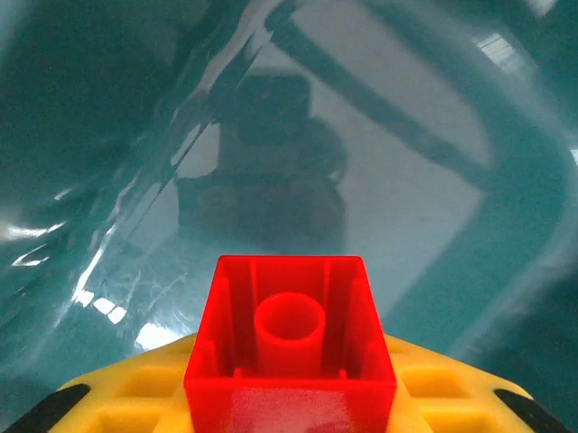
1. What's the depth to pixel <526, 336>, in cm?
12.5 cm
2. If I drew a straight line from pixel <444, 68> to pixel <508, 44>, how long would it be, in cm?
1.7 cm
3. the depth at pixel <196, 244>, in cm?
11.6 cm
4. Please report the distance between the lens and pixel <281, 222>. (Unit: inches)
4.6 in
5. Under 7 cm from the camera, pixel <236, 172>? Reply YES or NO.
NO
